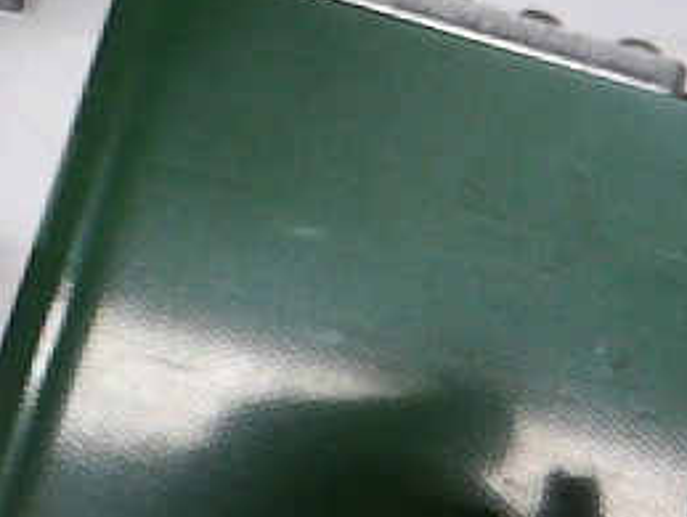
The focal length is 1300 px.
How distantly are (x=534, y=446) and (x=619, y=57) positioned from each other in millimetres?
54

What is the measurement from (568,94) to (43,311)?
75 mm

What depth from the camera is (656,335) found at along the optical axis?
16.9cm

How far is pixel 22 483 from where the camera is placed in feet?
0.560

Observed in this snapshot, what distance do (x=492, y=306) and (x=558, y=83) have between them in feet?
0.103

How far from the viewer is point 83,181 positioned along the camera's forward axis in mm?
177

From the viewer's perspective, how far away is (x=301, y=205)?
17.4cm

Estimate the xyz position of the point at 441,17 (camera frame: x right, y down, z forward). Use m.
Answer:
(0.013, -0.032, 0.176)

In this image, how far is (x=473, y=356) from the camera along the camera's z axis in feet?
0.558

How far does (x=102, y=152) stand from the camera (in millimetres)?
177

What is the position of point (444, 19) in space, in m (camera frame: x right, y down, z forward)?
(0.014, -0.032, 0.176)

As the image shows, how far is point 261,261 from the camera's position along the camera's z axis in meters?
0.173

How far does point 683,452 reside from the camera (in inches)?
6.57

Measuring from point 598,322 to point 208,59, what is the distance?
2.46 inches

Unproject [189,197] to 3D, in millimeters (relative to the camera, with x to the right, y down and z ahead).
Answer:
(-20, -8, 175)

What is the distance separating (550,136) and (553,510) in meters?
0.050

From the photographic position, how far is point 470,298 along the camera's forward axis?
0.171 m
